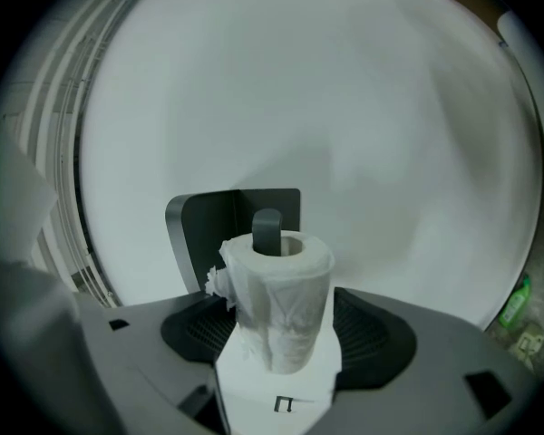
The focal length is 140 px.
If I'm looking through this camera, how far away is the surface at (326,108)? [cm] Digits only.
12.7
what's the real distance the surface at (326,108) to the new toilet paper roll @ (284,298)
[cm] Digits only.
18.8
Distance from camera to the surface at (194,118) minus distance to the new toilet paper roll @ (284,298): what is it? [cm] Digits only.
11.0
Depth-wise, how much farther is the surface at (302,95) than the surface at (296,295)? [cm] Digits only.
6.9
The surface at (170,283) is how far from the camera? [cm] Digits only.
30.1
